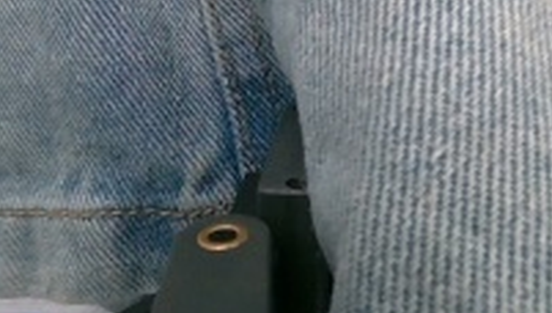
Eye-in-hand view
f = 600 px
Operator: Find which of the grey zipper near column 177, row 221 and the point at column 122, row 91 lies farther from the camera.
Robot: There isn't a grey zipper in this view.
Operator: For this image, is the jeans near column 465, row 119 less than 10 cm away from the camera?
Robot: Yes
